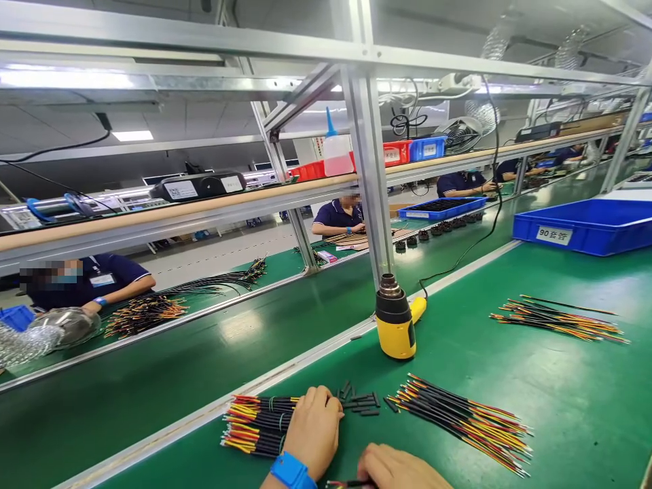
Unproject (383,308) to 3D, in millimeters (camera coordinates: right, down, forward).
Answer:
(112, 165, 429)

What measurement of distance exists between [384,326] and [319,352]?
0.21 metres

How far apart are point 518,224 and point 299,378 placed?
3.840 ft

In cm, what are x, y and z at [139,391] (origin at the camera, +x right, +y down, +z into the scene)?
(-63.2, 66.5, 68.2)

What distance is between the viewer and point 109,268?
3.471ft

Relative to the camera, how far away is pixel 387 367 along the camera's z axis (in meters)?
0.47

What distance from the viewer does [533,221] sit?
3.191 ft

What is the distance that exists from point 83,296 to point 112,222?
148.1 centimetres

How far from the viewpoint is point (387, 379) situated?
17.26 inches

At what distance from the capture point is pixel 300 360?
51.5 cm

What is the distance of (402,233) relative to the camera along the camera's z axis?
4.408 ft

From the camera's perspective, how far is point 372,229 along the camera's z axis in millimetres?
495

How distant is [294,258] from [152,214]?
42.85 inches

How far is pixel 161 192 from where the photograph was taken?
12.76 inches

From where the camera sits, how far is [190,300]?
0.88m

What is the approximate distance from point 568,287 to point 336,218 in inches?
42.22

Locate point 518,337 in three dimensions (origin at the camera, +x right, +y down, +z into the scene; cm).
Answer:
(42.4, 27.2, 50.9)
